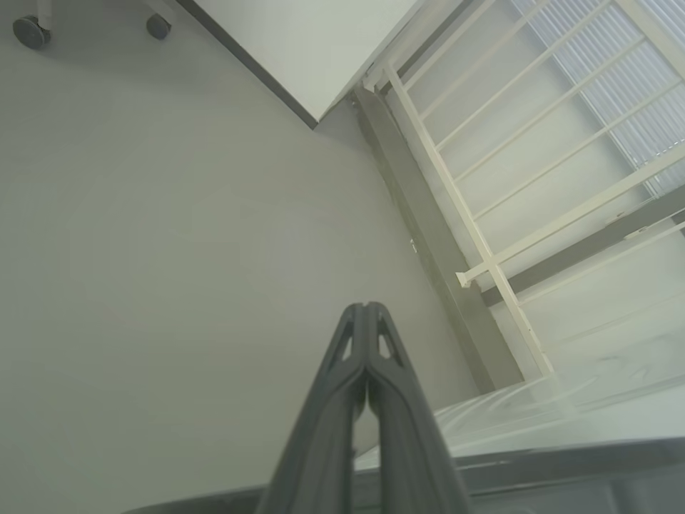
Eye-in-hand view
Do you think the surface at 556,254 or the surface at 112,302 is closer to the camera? the surface at 112,302
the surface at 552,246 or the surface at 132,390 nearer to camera the surface at 132,390
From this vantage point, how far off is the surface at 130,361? about 0.64 metres
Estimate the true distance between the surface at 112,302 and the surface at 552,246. about 1.35 metres
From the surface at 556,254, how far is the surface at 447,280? about 0.42 metres
